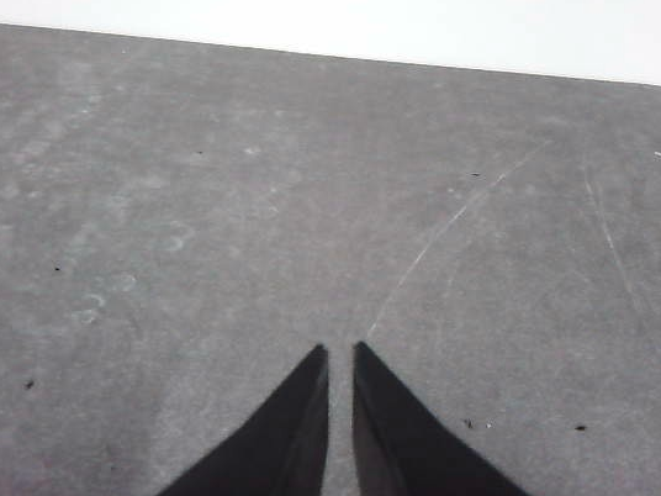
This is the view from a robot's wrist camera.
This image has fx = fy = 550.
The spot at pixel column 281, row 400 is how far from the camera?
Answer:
About 9.6 cm.
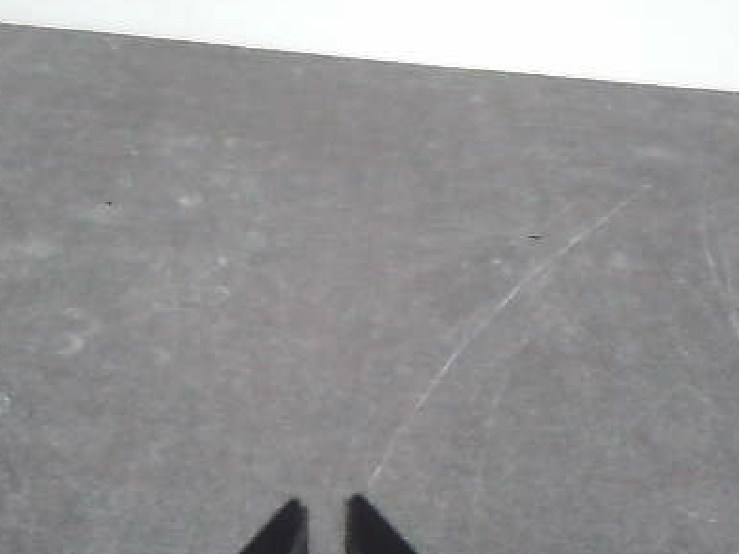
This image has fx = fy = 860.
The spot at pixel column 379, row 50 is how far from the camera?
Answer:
About 69.3 cm.
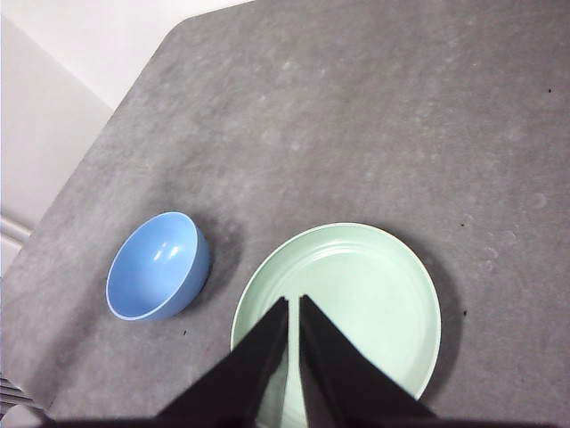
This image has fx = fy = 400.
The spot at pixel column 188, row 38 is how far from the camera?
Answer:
About 88.0 cm.
